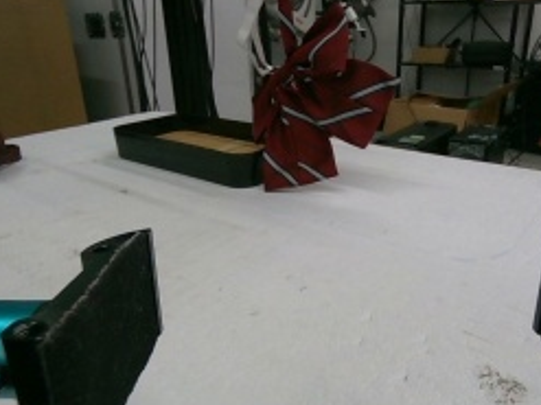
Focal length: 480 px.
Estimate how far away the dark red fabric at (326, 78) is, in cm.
37.0
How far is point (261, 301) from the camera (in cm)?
25.0
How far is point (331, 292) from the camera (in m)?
0.26
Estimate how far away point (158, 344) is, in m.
0.22
